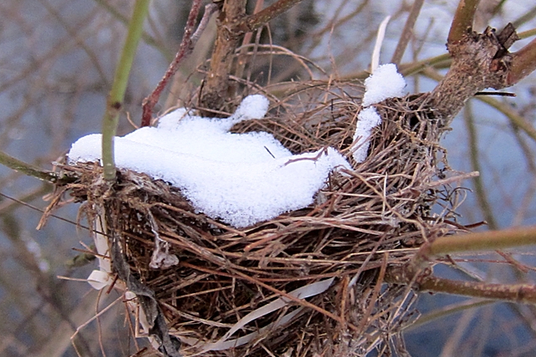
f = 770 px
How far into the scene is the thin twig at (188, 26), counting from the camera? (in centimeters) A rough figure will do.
23 cm.
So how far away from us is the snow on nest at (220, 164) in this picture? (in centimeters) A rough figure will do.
23 cm.
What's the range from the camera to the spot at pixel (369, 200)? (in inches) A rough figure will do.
9 in.
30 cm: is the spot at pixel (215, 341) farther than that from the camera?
Nope.
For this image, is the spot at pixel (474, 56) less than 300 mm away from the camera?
Yep.
